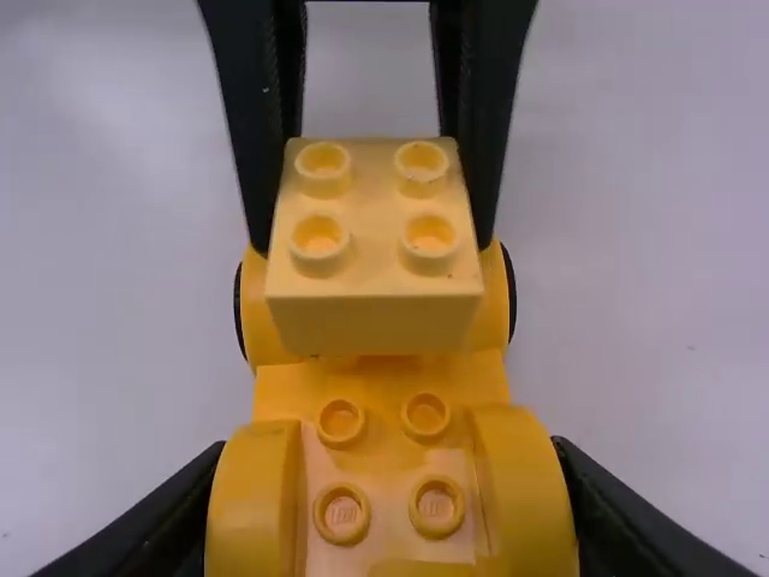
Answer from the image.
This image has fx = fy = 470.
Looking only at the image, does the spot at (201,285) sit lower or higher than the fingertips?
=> Higher.
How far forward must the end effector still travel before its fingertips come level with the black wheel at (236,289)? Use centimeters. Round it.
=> 2 cm.
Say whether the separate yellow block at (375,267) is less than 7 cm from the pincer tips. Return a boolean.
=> True
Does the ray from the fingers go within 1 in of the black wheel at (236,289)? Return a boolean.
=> False
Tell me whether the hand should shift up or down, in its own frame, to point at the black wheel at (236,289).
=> Up.
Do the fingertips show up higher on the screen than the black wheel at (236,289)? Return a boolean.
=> False.
